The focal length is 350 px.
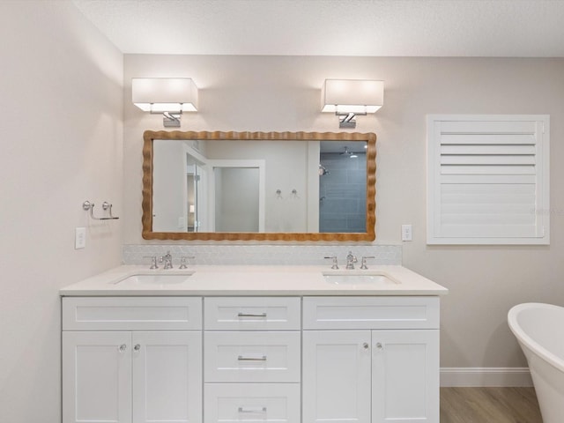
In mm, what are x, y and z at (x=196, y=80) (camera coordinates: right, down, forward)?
(-612, -932, 2484)

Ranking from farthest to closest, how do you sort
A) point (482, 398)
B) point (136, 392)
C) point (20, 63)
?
point (482, 398), point (136, 392), point (20, 63)

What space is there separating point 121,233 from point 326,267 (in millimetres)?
1462

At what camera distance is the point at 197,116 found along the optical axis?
8.18 feet

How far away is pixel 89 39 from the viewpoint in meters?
2.04

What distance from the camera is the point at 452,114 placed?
247 centimetres

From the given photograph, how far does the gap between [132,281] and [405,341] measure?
1650mm

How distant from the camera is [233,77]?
97.8 inches

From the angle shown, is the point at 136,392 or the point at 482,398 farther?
the point at 482,398

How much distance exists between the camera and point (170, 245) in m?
2.49

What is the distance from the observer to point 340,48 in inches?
93.4

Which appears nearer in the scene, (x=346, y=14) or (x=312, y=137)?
(x=346, y=14)

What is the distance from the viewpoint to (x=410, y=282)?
1975 millimetres

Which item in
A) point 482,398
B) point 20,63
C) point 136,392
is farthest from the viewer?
point 482,398

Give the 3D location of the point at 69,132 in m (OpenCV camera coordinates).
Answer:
(-1.12, -0.41, 1.83)

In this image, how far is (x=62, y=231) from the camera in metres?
1.79

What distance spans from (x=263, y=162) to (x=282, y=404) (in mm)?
1508

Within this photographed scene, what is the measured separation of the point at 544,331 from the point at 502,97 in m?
1.61

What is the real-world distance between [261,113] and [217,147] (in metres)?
0.40

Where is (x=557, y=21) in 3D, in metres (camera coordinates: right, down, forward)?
(1.60, -1.11, 2.03)

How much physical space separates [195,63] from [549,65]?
8.30 feet

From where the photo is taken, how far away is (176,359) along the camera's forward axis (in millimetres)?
1788
